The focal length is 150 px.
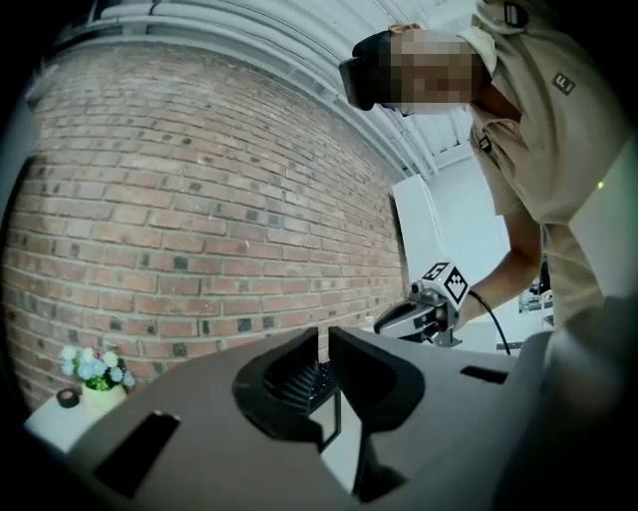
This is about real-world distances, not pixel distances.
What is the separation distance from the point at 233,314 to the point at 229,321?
0.93 inches

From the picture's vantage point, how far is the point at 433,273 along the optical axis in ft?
0.833

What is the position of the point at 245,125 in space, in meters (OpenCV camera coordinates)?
(-0.329, -0.571, 0.506)

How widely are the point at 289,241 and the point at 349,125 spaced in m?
1.377

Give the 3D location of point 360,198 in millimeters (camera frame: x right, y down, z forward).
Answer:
(268, -370, 945)

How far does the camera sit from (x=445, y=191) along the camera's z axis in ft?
5.793

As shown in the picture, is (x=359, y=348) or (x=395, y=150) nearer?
(x=359, y=348)

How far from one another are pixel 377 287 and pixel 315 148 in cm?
90.8

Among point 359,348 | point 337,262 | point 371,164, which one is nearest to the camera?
point 359,348

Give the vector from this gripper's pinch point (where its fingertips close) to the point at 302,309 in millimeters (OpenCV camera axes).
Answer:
(-73, 155, 428)

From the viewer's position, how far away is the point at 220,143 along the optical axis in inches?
16.99

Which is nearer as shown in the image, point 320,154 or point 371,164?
point 320,154

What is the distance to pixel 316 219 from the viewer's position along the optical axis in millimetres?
666

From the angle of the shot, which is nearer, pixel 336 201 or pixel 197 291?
pixel 197 291

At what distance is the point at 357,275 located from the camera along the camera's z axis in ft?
2.529

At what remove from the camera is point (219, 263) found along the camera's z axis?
0.395 meters

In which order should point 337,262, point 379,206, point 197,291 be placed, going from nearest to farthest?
point 197,291, point 337,262, point 379,206

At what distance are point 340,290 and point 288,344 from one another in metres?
0.615

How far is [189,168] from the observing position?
0.360 m

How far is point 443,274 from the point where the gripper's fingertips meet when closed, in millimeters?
235

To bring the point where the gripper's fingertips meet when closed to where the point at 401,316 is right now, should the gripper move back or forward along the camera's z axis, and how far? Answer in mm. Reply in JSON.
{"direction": "forward", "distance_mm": 114}

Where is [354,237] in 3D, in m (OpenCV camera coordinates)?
(0.191, -0.093, 0.816)

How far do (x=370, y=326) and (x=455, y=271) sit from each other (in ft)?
1.679

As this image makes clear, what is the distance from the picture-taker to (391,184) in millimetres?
1430

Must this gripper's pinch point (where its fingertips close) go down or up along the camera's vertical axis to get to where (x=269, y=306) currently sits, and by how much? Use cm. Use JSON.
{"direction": "down", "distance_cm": 12.1}

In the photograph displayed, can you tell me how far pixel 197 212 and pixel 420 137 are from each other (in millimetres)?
2023

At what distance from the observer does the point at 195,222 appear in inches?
14.38
